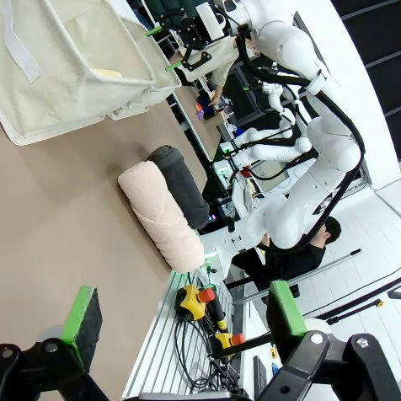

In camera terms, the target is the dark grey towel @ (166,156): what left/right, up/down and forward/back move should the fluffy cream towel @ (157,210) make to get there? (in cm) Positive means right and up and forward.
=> 0.9, 11.6, 13.9
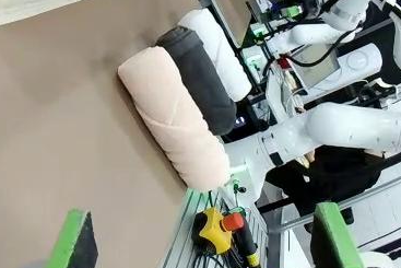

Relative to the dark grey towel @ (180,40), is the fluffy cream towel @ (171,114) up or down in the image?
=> down
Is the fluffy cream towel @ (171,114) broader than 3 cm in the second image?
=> Yes.
